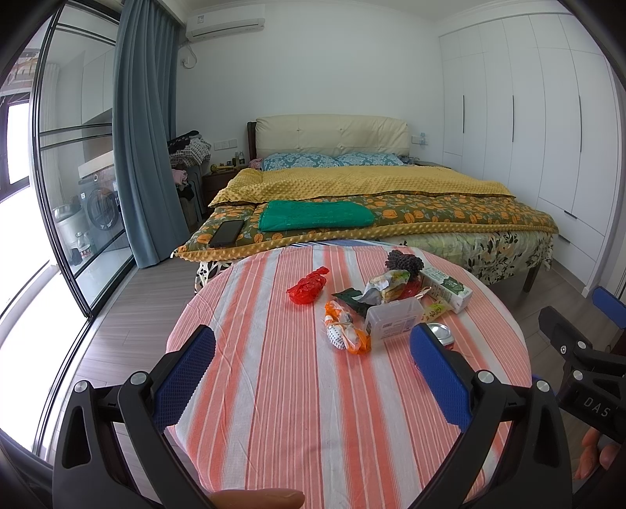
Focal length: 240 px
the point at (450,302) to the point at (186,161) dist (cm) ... 230.6
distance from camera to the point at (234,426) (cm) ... 23.6
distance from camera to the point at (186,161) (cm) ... 188.1
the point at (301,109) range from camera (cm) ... 216.8
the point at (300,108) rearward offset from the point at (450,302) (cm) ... 175.9
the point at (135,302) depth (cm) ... 115.8
